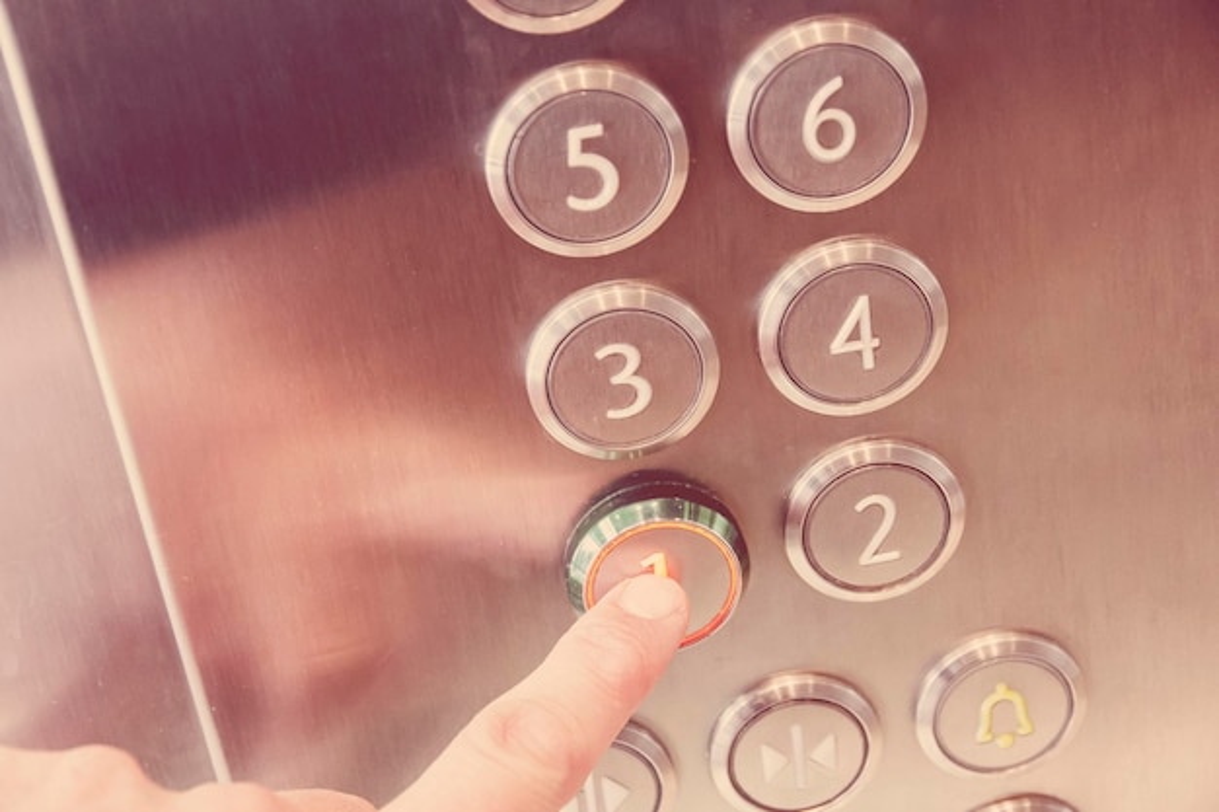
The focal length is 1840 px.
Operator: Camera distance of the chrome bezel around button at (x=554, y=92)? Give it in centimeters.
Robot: 32
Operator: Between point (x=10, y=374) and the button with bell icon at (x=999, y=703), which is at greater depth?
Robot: button with bell icon at (x=999, y=703)
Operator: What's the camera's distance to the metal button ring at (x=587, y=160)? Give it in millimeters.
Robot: 331
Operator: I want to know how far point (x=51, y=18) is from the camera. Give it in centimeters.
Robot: 31
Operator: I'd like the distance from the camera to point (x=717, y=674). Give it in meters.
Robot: 0.38
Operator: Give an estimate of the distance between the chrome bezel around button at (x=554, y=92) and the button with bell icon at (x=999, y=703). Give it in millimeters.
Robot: 166
